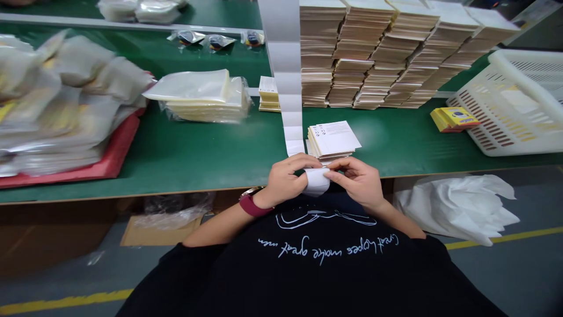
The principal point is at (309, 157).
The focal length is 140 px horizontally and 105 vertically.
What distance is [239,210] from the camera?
0.253 m

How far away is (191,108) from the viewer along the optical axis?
282mm

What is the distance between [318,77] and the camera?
1.006 feet

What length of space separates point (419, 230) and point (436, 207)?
262 millimetres

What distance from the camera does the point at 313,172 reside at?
21.8cm

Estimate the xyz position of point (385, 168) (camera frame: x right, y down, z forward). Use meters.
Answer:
(0.197, 0.037, 0.357)

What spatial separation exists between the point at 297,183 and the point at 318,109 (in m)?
0.325

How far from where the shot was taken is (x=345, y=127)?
0.300 m

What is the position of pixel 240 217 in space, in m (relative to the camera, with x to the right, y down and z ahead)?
(-0.119, 0.137, 0.240)

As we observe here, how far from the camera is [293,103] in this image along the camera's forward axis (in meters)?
0.250

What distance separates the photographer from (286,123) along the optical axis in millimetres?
289

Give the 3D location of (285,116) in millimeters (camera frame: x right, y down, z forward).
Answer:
(-47, -110, 275)

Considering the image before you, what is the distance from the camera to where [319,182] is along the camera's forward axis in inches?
9.02

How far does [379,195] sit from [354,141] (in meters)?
0.143

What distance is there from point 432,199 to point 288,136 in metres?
0.556

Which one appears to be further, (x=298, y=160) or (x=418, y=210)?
(x=418, y=210)

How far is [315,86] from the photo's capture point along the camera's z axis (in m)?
0.333

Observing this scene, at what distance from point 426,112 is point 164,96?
695 mm

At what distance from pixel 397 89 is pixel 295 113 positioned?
29.6cm
